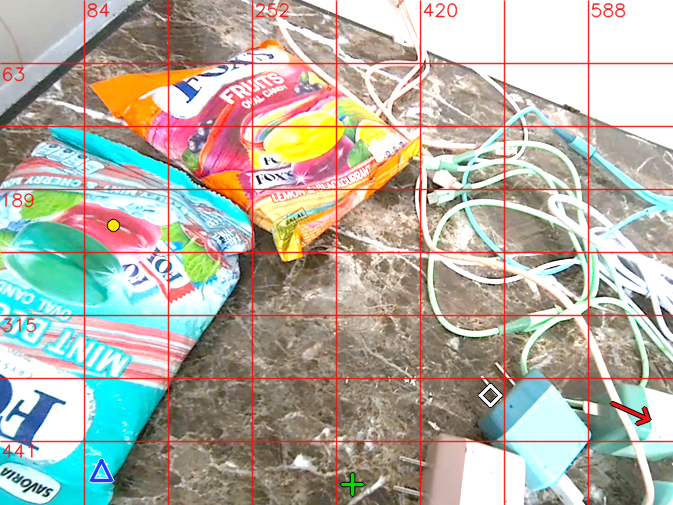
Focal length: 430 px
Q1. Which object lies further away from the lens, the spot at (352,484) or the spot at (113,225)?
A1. spot at (113,225)

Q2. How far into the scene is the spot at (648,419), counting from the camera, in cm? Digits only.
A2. 18.5

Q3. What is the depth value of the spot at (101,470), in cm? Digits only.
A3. 19.4

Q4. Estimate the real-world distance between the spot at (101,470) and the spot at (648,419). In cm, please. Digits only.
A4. 25.1

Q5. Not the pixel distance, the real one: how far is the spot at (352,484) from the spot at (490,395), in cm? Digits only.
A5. 9.0

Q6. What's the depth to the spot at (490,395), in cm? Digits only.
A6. 23.2

